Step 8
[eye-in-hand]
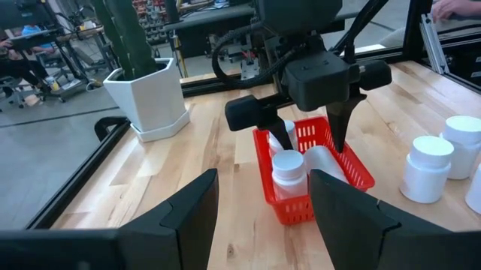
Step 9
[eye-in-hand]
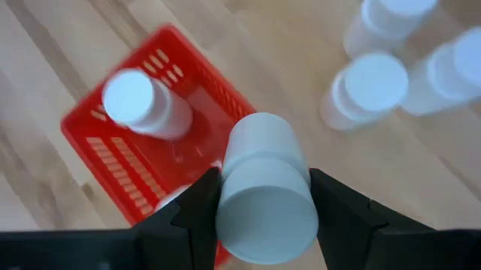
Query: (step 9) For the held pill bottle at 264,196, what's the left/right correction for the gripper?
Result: left: 0.3 centimetres
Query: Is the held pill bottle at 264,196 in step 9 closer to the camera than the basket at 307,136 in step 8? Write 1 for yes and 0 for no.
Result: 1
